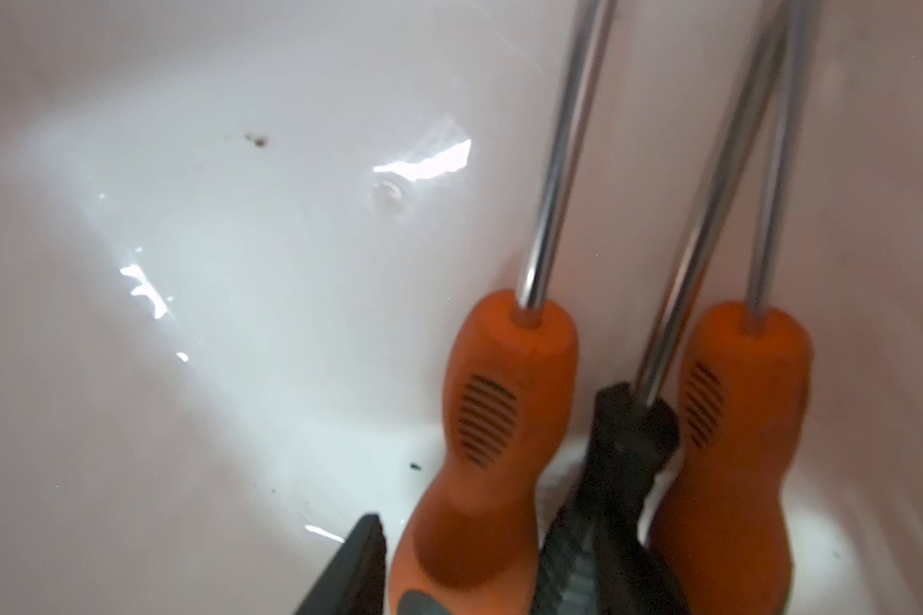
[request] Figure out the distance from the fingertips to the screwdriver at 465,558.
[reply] 0.8cm
